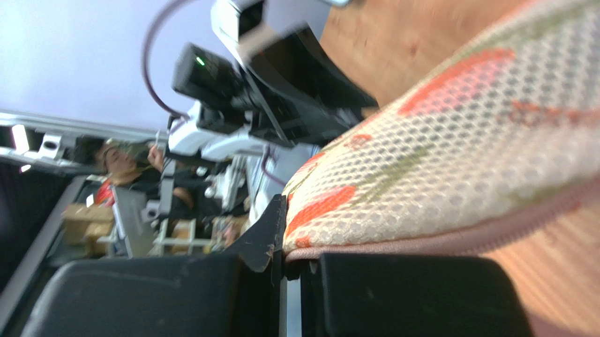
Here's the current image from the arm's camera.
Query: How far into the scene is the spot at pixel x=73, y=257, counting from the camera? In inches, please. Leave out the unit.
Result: 141.2
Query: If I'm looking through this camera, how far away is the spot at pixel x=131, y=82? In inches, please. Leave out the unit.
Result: 28.4
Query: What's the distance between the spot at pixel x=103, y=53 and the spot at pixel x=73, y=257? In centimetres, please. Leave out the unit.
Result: 391.2
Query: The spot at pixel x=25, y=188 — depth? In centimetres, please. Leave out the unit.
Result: 323.8
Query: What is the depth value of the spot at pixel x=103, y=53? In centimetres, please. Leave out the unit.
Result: 67.0
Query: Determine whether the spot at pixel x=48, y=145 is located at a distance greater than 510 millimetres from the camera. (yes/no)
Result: Yes.
